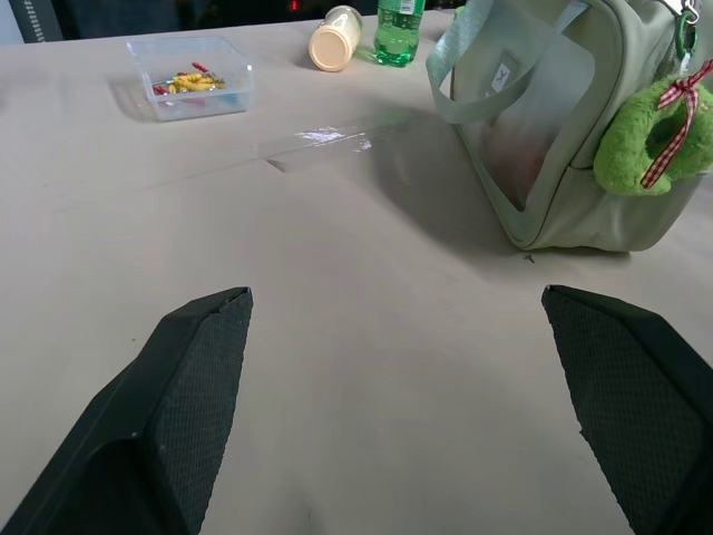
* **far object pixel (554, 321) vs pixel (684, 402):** pixel (554, 321)
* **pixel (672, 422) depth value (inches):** 2.4
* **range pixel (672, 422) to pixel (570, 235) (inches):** 9.9
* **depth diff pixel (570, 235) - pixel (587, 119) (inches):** 2.3
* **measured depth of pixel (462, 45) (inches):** 14.1
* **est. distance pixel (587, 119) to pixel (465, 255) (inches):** 4.6
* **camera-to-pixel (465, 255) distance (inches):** 12.3
